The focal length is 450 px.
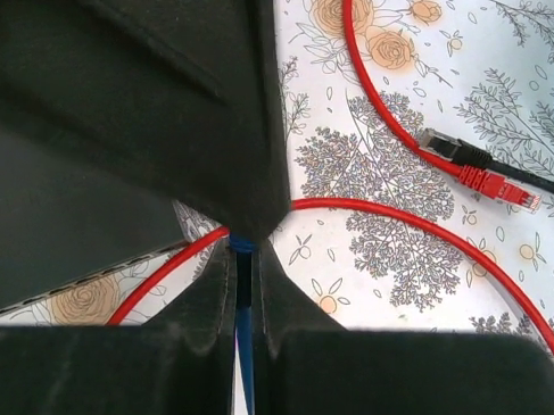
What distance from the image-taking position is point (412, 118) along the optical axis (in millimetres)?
278

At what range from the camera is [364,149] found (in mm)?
272

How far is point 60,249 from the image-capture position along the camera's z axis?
0.729ft

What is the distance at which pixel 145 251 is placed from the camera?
22.6 centimetres

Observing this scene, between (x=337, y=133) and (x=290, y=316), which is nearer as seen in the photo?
(x=290, y=316)

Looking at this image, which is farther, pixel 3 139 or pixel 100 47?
pixel 3 139

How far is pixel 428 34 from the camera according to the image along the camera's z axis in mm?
292

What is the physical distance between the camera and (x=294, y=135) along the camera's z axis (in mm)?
271

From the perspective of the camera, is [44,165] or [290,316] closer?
[290,316]

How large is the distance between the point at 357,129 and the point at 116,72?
22.0 cm

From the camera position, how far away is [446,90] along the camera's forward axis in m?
0.284

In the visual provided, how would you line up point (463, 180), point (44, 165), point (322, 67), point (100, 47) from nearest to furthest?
point (100, 47) < point (44, 165) < point (463, 180) < point (322, 67)

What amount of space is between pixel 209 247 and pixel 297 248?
50 millimetres

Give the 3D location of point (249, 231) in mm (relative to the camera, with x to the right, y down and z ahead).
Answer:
(-6, 5, 91)

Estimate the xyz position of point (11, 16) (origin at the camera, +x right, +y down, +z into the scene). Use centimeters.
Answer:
(-3.8, -2.7, 6.0)

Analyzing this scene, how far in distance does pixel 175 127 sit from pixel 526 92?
0.919ft

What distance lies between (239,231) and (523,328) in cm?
22.9

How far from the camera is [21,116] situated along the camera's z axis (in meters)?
0.063

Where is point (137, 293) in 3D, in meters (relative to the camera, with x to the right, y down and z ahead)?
(-0.076, 0.047, 0.241)

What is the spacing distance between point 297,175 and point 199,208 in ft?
0.602

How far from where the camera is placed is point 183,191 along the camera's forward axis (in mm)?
83

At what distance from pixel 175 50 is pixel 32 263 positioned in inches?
7.57

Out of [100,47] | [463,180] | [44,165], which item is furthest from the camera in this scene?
[463,180]
